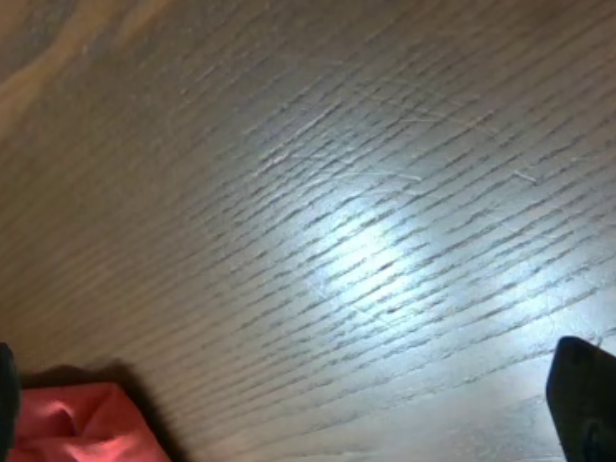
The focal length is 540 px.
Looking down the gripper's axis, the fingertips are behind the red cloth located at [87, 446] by 84mm.
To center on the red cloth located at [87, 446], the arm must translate left.
